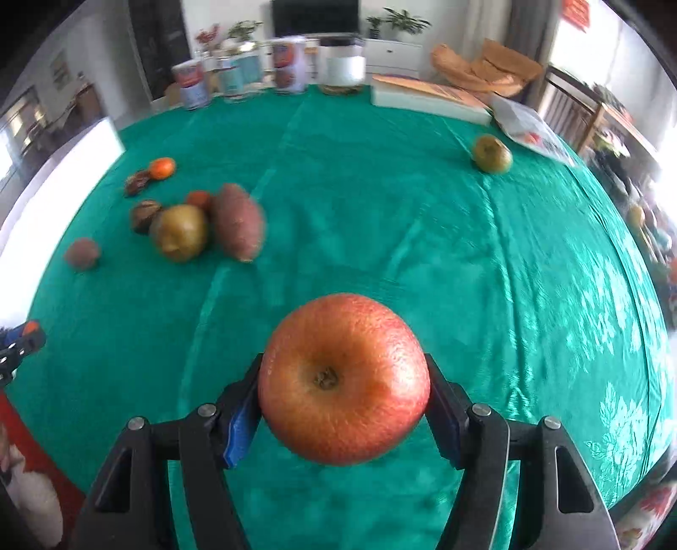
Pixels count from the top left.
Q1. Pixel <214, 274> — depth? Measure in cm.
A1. 18.0 centimeters.

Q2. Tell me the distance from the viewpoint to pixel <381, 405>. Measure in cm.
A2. It's roughly 7.4 centimeters from the lens.

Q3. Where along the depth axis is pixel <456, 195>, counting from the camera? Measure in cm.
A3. 22.5 centimeters from the camera.

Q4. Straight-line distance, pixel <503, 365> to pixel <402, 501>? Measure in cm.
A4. Just about 10.8 centimeters.

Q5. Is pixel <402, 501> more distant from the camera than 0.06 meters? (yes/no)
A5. Yes.

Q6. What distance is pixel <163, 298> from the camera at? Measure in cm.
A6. Depth: 17.0 centimeters.

